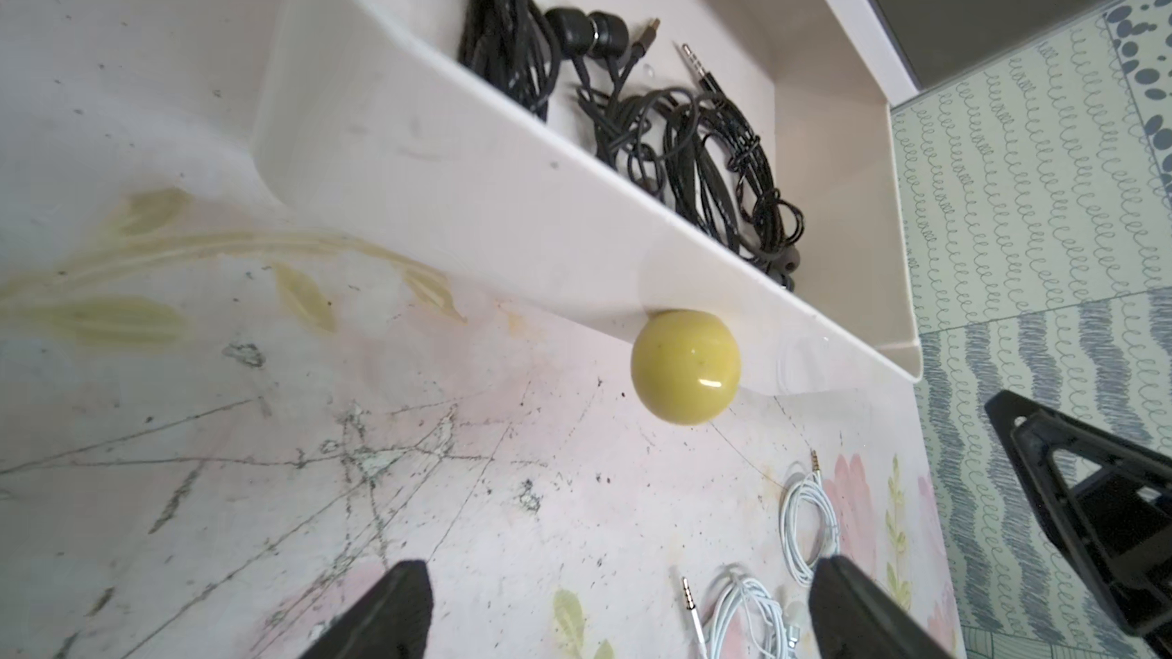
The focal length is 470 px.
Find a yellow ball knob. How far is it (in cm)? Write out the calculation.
Pixel: (686, 365)
Edge pixels: (681, 425), (690, 310)
Size in the image = sqrt((690 - 681)**2 + (425 - 310)**2) = 115 px
Actual size ~ 2.8 cm
Distance = focal length * actual size / size in the image = 470 * 2.8 / 115 = 11.4 cm
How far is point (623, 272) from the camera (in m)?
0.103
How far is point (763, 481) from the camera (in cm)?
32.1
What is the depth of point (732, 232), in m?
0.192
